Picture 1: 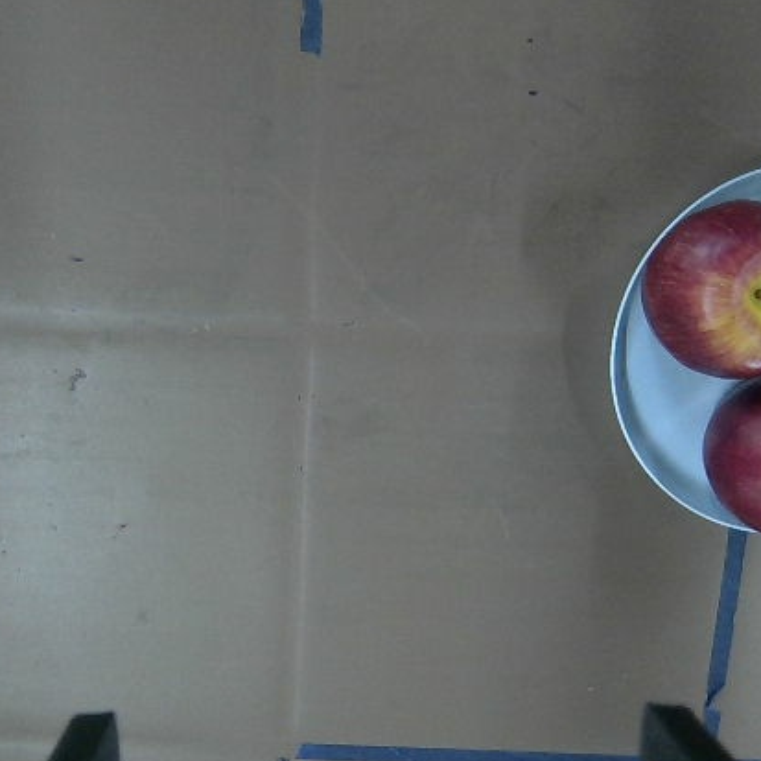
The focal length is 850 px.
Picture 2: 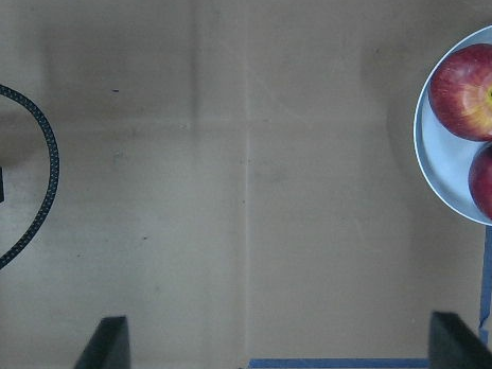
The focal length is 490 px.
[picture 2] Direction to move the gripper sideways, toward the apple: right.
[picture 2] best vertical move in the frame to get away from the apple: down
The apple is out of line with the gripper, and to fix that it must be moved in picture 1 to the left.
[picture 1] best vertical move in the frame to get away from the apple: down
